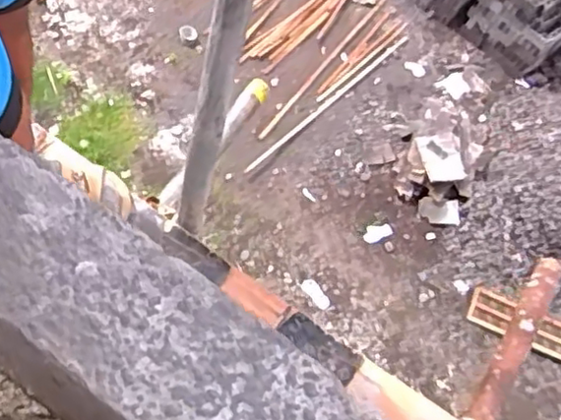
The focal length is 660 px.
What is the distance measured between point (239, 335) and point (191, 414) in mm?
52

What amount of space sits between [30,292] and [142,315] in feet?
0.23

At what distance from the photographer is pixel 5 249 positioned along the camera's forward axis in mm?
400

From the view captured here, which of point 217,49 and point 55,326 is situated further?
point 217,49

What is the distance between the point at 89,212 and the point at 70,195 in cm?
1.8

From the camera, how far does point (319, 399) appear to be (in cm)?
39.3

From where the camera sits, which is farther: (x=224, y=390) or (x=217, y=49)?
(x=217, y=49)

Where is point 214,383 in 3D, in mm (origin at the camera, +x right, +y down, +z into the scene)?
(-39, 99, 384)

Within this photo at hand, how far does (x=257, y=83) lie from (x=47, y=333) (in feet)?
3.55

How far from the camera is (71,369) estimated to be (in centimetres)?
37.4

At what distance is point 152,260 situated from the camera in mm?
412

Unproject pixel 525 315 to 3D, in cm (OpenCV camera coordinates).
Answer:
(44.0, 18.9, 126.4)

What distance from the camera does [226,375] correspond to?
0.39 m

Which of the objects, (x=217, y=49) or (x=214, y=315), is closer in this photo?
(x=214, y=315)

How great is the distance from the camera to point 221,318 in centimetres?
40.0

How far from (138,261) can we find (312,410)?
0.449 ft

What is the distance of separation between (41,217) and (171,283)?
0.10 meters

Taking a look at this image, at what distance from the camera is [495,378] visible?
1.22m

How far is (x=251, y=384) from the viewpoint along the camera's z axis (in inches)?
15.26

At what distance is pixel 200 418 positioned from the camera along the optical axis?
37.4 cm

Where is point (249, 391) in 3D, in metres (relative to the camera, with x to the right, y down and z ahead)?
(-0.019, 0.104, 0.386)
